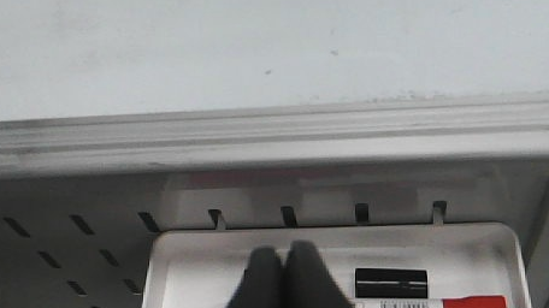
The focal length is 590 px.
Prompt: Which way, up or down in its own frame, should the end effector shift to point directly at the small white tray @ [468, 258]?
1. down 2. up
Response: 1

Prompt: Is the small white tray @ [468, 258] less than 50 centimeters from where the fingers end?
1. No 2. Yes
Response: 2

